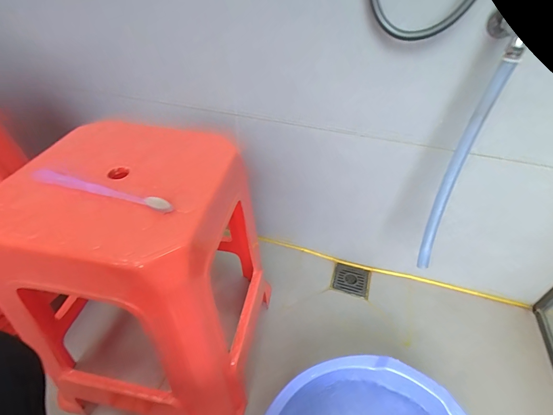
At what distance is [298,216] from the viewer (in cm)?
84.9

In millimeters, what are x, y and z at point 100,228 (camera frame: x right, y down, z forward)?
(-191, 23, 338)

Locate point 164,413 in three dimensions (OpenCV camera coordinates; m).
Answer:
(-0.178, 0.329, 0.499)

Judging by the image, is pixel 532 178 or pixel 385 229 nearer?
pixel 532 178

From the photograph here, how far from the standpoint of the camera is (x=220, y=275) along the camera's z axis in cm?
79.2

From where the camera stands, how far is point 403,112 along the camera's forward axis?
598 mm

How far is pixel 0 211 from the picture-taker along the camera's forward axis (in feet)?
1.15

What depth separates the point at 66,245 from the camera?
0.32 m

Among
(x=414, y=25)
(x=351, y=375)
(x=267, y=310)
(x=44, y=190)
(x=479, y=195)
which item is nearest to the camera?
(x=44, y=190)

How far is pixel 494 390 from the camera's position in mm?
654

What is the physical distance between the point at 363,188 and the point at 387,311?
31.5 cm

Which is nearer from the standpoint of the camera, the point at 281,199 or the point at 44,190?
the point at 44,190

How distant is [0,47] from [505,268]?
1.14 m

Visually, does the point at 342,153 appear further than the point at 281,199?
No

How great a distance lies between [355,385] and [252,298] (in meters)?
0.23

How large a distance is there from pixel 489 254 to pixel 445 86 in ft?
1.39

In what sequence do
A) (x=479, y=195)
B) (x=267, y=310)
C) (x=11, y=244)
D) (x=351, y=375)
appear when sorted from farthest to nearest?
1. (x=267, y=310)
2. (x=479, y=195)
3. (x=351, y=375)
4. (x=11, y=244)

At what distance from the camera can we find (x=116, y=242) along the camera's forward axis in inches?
12.73

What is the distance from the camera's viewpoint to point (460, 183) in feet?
2.09

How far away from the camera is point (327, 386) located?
531 mm

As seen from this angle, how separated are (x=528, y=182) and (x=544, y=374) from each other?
1.354 feet

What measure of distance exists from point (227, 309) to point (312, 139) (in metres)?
0.49

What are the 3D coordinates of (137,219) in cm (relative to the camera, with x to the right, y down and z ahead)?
(-15.4, 1.4, 34.6)
